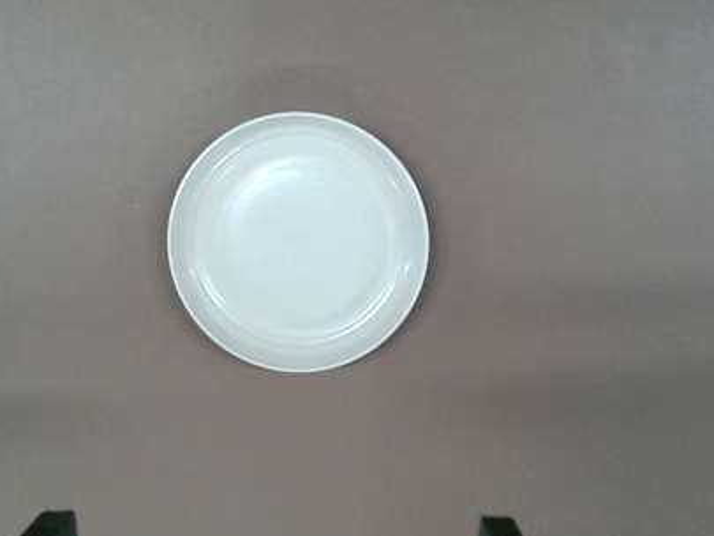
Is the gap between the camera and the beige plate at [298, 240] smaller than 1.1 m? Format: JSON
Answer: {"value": true}
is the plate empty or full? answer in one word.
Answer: empty
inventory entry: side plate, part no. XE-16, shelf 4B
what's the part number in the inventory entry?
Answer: XE-16
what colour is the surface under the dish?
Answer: greyish brown
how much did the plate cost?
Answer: i can't tell the price from a photo.
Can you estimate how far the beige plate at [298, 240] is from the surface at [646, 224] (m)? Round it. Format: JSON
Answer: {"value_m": 0.27}
